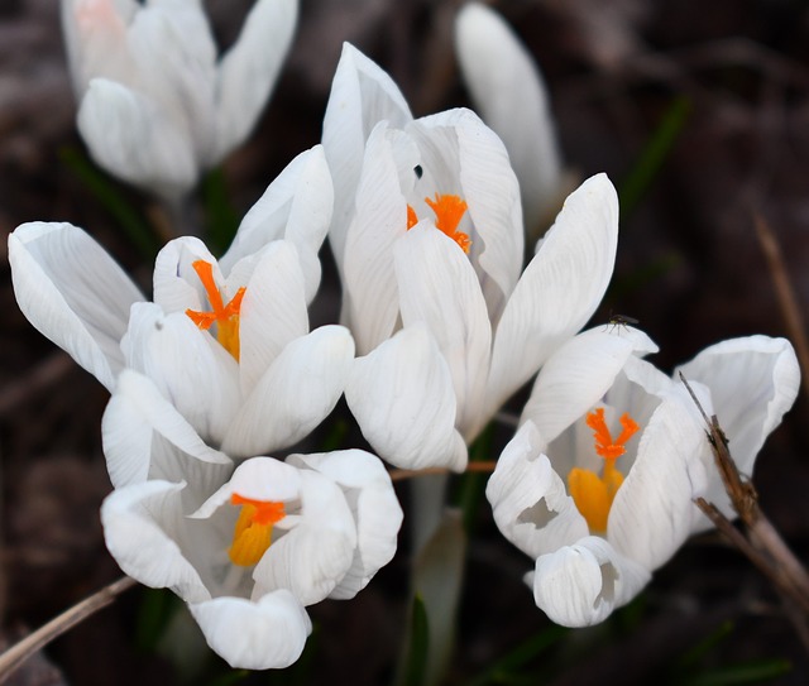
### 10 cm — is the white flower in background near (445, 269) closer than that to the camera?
no

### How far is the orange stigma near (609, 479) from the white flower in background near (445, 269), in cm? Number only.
3.5

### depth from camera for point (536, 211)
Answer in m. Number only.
0.279

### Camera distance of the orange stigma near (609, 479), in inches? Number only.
8.1

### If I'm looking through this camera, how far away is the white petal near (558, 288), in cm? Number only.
19.4

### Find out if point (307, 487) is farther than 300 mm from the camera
no

